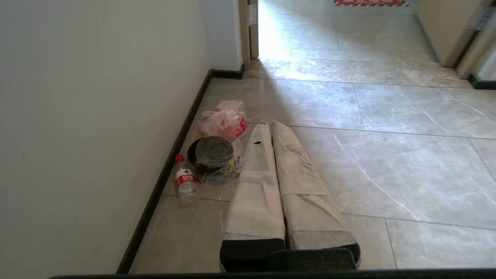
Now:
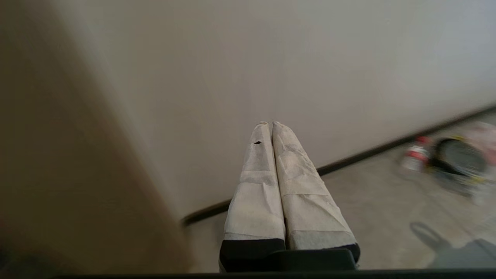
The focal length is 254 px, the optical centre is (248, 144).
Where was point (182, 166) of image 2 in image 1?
[106, 175]
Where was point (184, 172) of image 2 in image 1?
[110, 181]
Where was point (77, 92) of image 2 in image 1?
out of view
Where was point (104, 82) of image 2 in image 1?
out of view
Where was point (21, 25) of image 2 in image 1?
out of view
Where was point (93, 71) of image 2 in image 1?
out of view
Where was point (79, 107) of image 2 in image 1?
out of view
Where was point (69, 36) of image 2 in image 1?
out of view
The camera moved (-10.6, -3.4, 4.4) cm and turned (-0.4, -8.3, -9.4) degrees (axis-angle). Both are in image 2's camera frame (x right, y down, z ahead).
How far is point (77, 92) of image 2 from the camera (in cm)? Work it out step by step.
Match in image 1: out of view, so can't triangulate
Depth by eye: about 41.3 cm
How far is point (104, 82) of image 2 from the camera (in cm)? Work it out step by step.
Match in image 1: out of view, so can't triangulate
Depth by eye: about 43.4 cm
